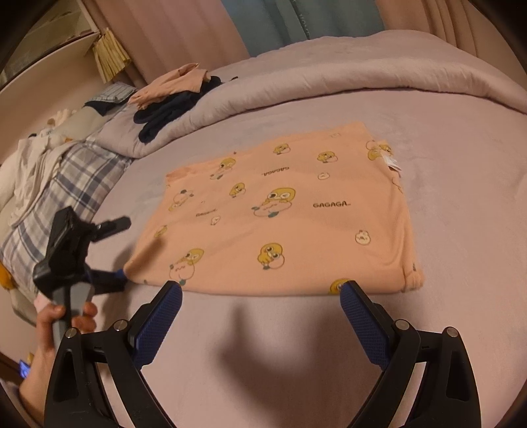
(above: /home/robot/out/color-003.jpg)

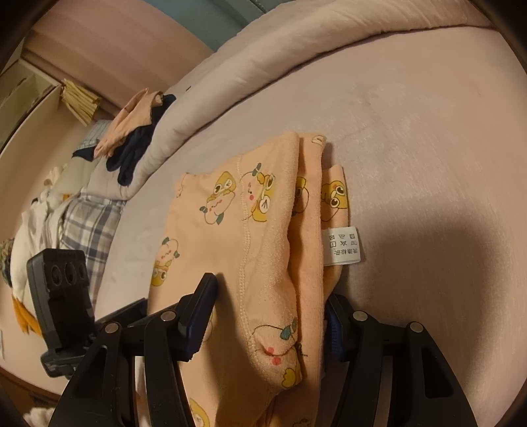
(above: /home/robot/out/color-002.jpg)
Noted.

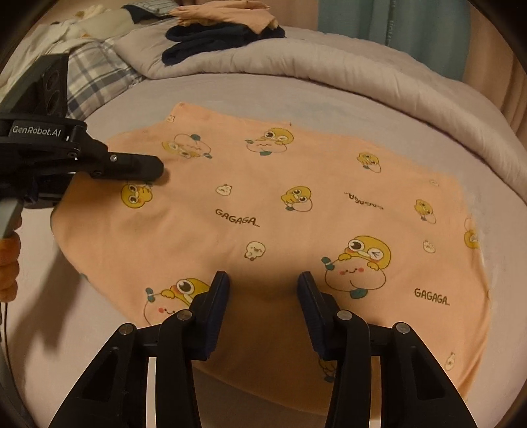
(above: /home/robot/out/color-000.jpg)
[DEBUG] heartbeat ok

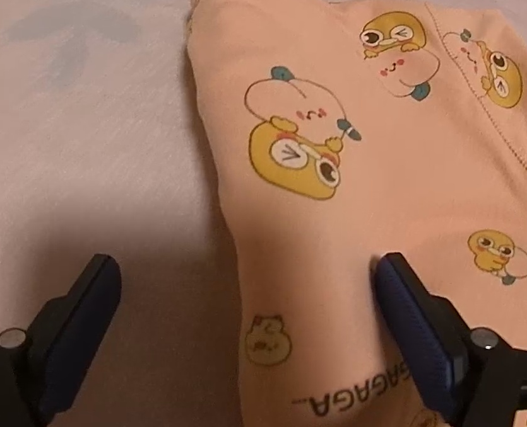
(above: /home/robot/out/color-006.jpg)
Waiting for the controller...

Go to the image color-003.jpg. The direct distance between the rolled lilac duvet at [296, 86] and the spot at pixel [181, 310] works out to 0.39 metres.
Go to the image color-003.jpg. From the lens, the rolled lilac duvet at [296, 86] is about 0.30 metres away.
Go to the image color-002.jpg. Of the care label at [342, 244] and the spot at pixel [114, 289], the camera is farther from the spot at pixel [114, 289].
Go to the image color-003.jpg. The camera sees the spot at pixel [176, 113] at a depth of 0.40 metres.
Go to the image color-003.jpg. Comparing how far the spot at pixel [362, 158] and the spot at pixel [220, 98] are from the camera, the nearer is the spot at pixel [362, 158].
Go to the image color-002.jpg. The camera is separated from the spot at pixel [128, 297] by 0.24 metres.
